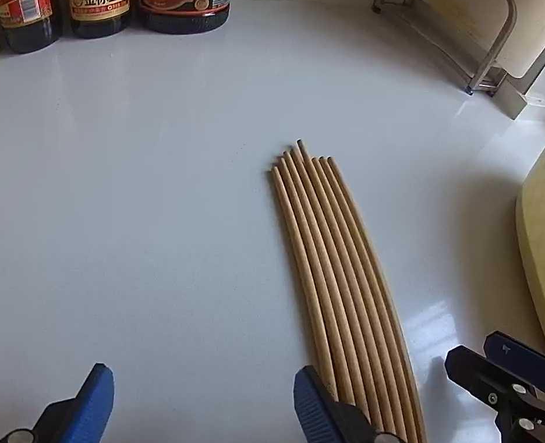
Along the viewing direction, how far away is the spot at (2, 3) in cm? Just the number.

21.8

Does the spot at (151, 135) sit beyond the 60cm mark from the camera?

no

Taking the spot at (418, 407) as the reference, how far behind it is the spot at (457, 120) in depth in cm? Just the number.

19.2

